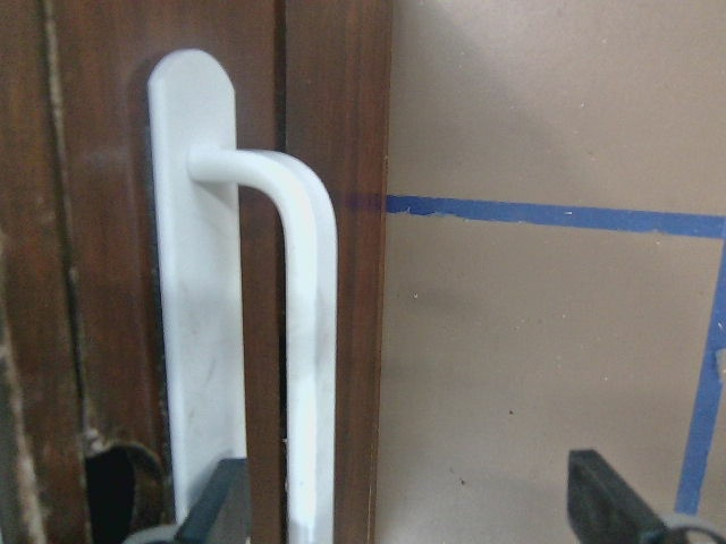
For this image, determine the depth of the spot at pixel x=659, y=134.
22.8 centimeters
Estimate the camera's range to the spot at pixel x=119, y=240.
10.6 centimeters
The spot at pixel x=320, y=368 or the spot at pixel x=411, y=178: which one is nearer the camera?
The spot at pixel x=320, y=368
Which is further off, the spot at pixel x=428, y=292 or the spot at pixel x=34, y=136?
The spot at pixel x=428, y=292
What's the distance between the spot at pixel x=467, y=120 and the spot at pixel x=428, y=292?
8.9 centimeters
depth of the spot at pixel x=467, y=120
25.4 centimeters
